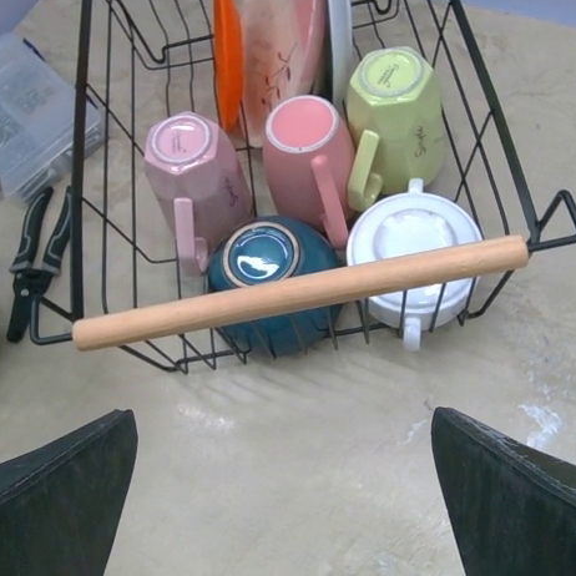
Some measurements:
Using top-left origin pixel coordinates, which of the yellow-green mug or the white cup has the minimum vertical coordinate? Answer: the yellow-green mug
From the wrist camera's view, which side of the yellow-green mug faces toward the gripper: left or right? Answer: left
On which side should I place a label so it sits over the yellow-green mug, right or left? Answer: right
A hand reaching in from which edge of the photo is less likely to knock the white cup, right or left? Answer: left
